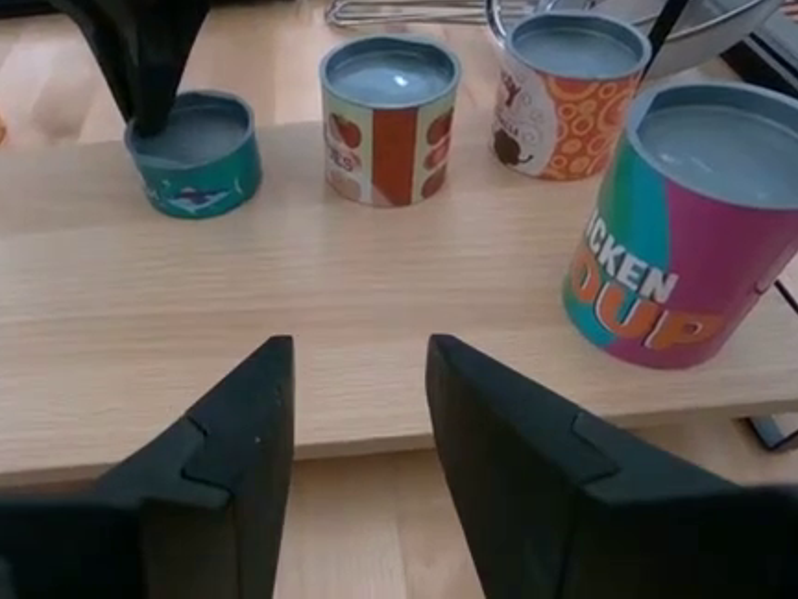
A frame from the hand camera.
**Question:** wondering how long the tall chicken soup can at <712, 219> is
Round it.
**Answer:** 10cm

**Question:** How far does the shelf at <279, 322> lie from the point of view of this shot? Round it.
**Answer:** 26cm

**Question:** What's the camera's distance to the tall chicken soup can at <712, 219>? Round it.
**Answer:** 18cm

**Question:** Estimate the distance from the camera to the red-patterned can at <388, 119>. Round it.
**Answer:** 26cm

